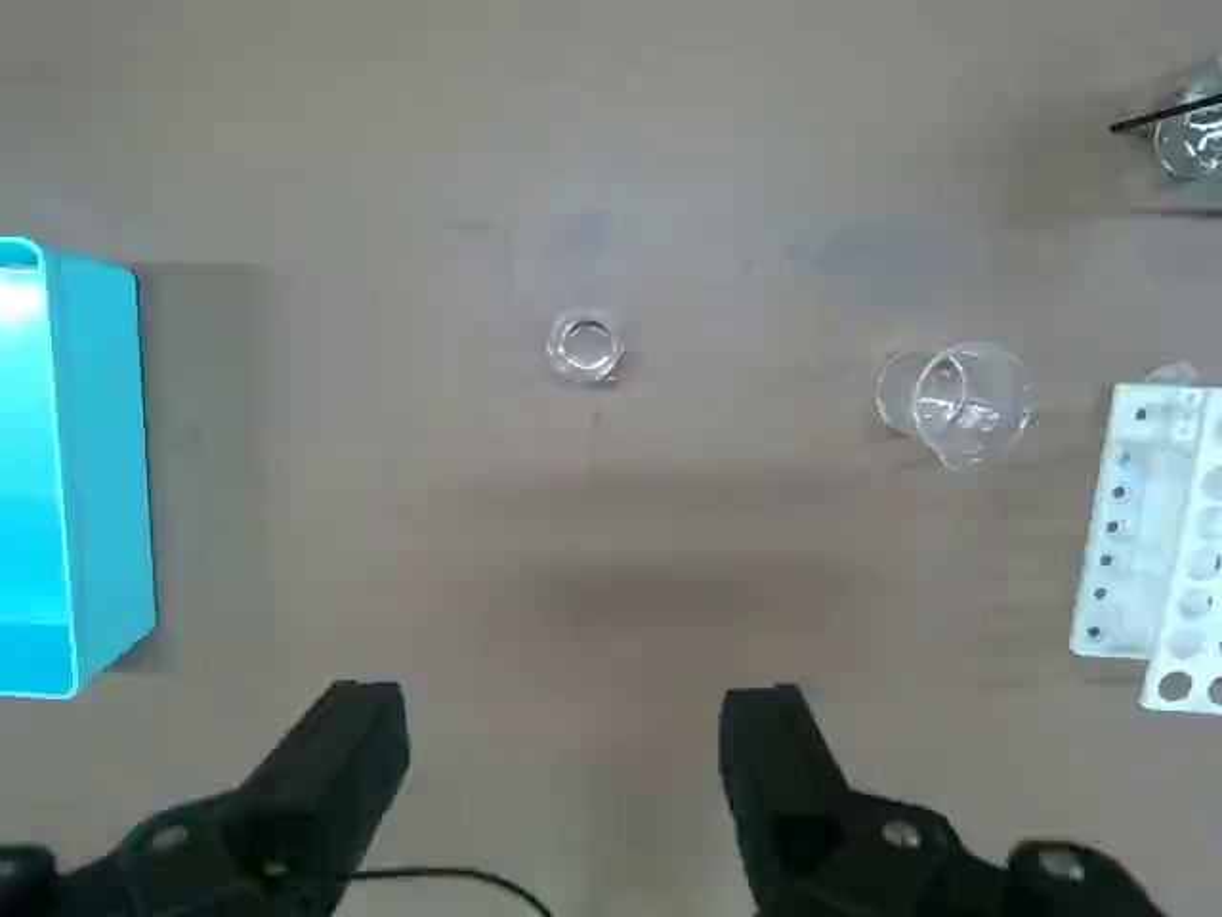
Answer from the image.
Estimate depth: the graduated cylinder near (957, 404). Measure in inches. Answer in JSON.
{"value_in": 22.4}
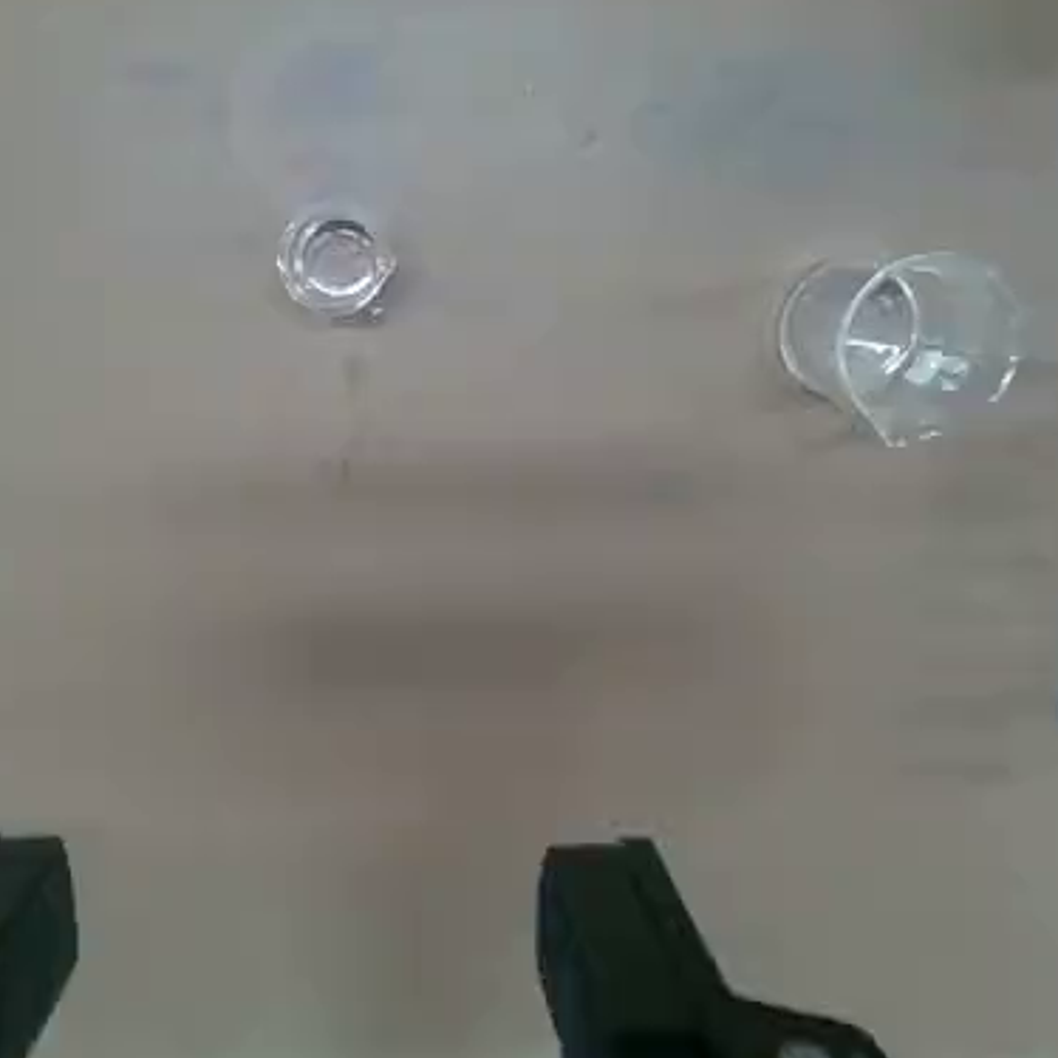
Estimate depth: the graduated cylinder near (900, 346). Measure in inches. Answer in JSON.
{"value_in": 21.7}
